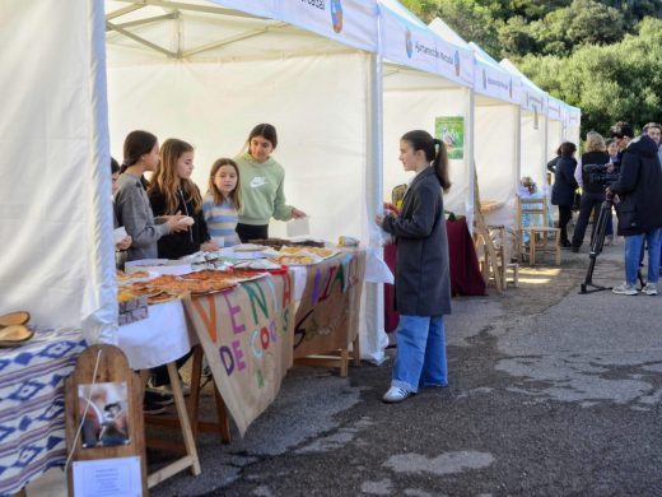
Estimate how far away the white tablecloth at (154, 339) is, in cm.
314.8
